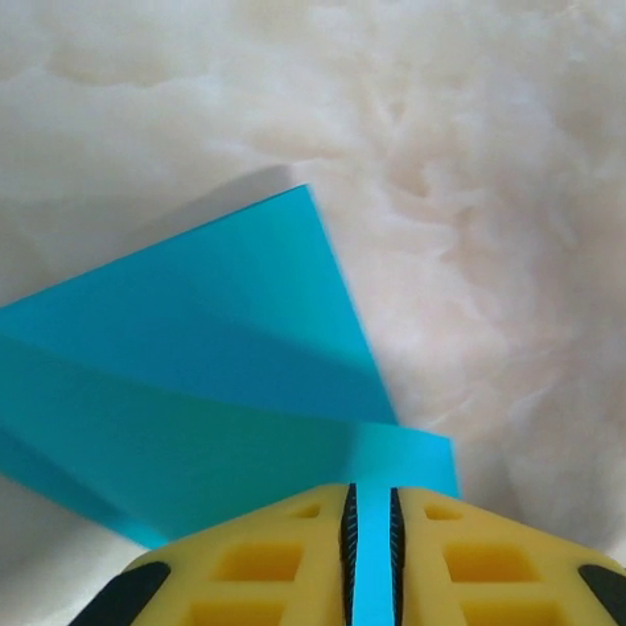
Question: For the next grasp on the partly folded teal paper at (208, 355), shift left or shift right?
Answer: left

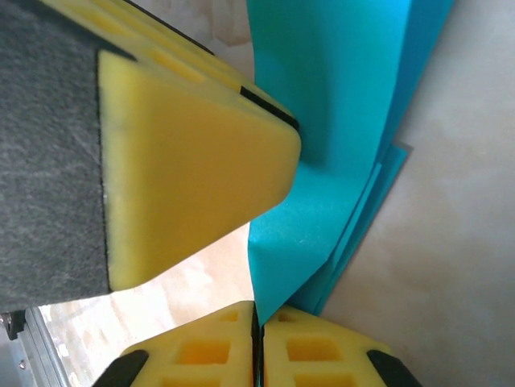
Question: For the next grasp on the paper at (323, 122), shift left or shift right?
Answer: right

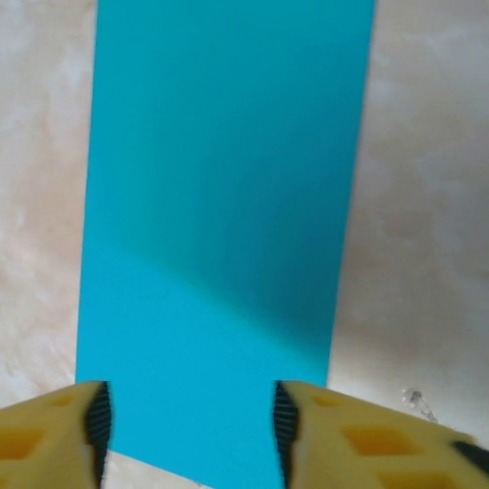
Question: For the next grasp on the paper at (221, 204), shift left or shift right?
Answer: right

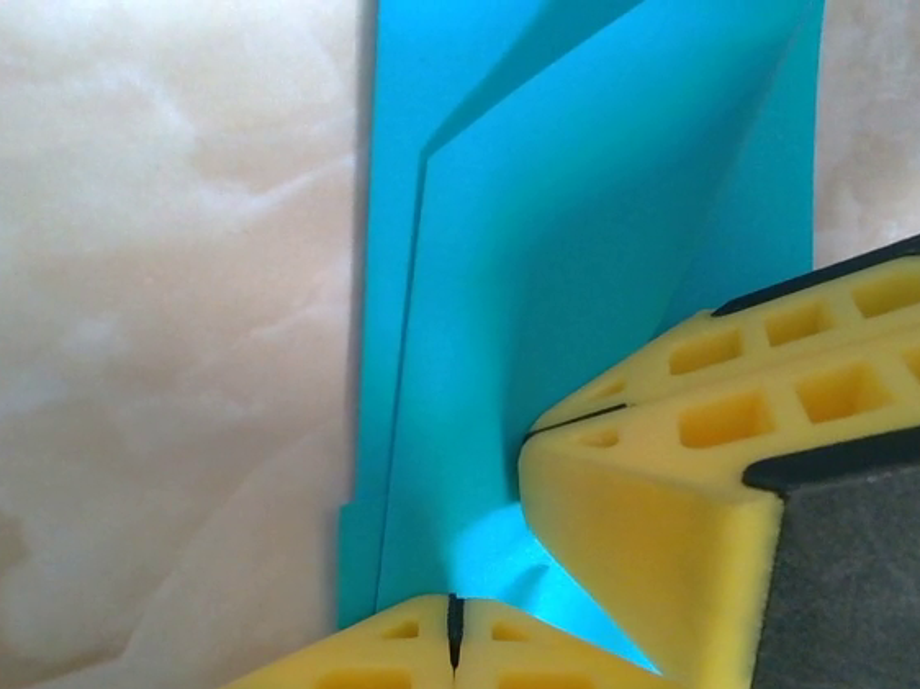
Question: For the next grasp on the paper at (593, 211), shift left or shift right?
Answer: right

